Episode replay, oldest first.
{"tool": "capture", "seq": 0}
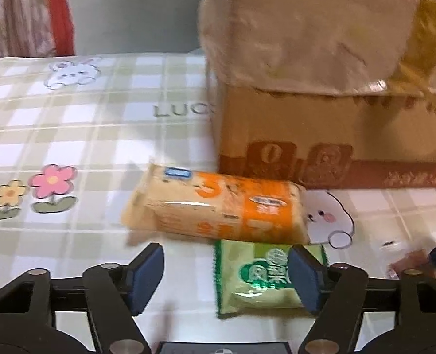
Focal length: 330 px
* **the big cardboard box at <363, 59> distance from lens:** 169 mm
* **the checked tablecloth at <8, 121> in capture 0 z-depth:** 297 mm
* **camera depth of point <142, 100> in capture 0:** 329 mm
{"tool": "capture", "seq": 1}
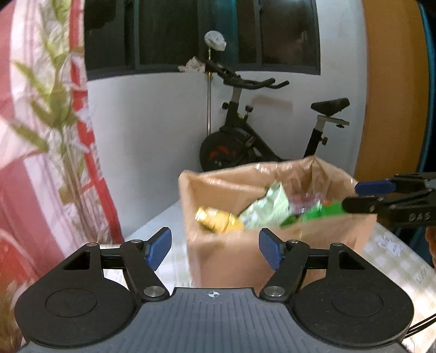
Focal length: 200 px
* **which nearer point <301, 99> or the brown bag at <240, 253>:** The brown bag at <240, 253>
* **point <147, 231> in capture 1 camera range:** 1267 mm
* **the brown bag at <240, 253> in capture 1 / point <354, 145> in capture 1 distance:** 1332 mm
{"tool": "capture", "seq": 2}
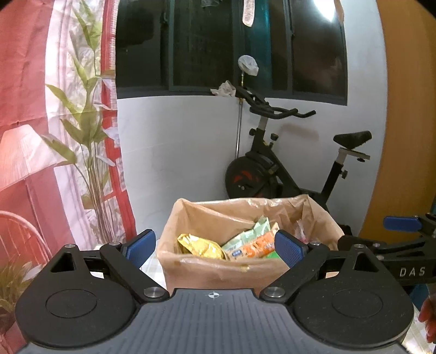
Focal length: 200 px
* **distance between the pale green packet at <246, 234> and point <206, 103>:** 1197 mm
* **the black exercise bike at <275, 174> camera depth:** 1324 mm
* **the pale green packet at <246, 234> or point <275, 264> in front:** Point <275, 264>
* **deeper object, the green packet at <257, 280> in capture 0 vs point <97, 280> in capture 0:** The green packet at <257, 280> in capture 0
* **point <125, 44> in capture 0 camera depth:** 1147 mm
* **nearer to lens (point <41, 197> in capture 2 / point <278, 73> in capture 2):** Point <41, 197> in capture 2
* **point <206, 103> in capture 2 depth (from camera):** 1398 mm
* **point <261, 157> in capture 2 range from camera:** 1342 mm
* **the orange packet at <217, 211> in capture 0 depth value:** 203 mm
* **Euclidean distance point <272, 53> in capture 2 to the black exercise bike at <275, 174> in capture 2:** 1114 mm
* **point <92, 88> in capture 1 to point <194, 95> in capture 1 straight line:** 825 mm
